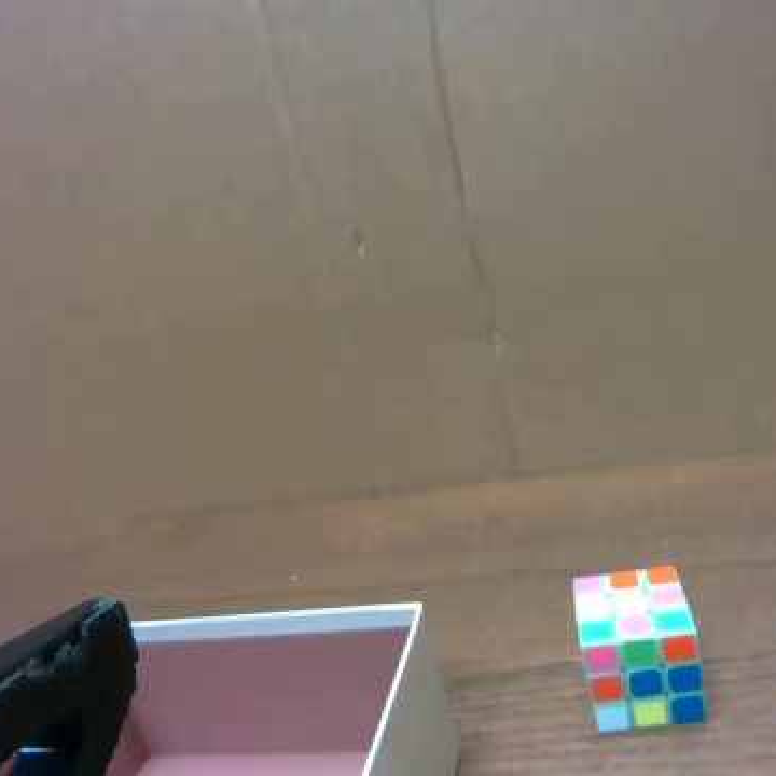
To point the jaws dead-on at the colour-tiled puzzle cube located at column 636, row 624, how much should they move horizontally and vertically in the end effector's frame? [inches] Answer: The sideways and vertical offset from the gripper's axis to the colour-tiled puzzle cube located at column 636, row 624 is 4 in to the right and 7 in down.
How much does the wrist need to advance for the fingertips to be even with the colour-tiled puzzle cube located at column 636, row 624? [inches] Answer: The approach depth from the fingertips to the colour-tiled puzzle cube located at column 636, row 624 is about 8 in.
